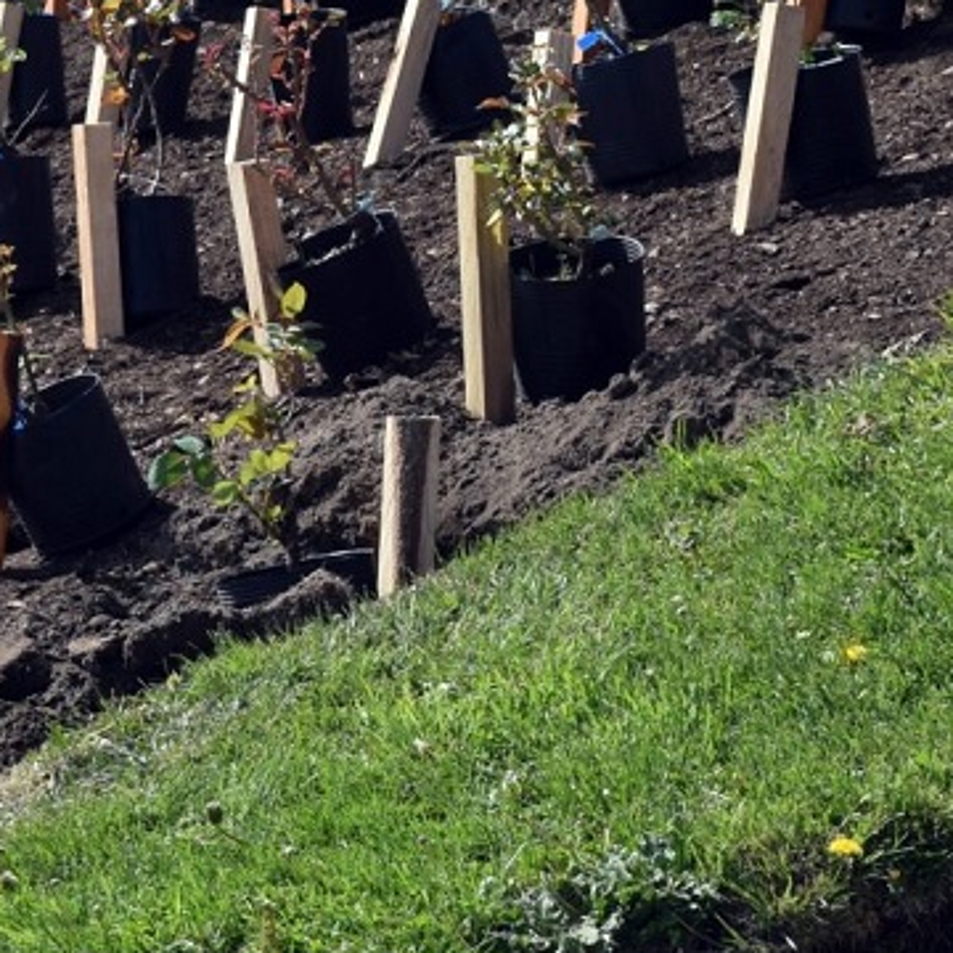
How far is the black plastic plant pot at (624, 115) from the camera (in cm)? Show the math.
Edges: (613, 51), (632, 188)
Real size ≈ 33.9 cm
Apparent size = √((632 - 613)² + (188 - 51)²) = 138 px
Focal length ≈ 2930 px
Depth = focal length · real size / apparent size = 2930 · 33.9 / 138 = 719.8 cm
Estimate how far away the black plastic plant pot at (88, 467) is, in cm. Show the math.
Edges: (35, 389), (110, 545)
Real size ≈ 34.7 cm
Apparent size = √((110 - 35)² + (545 - 389)²) = 173 px
Depth = focal length · real size / apparent size = 2930 · 34.7 / 173 = 587.7 cm
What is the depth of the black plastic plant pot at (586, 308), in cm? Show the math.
Edges: (543, 242), (543, 402)
Real size ≈ 32.0 cm
Apparent size = 402 - 242 = 160 px
Depth = focal length · real size / apparent size = 2930 · 32.0 / 160 = 586.0 cm
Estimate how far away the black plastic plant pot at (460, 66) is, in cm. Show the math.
Edges: (486, 10), (449, 140)
Real size ≈ 37.1 cm
Apparent size = √((486 - 449)² + (140 - 10)²) = 135 px
Depth = focal length · real size / apparent size = 2930 · 37.1 / 135 = 805.2 cm
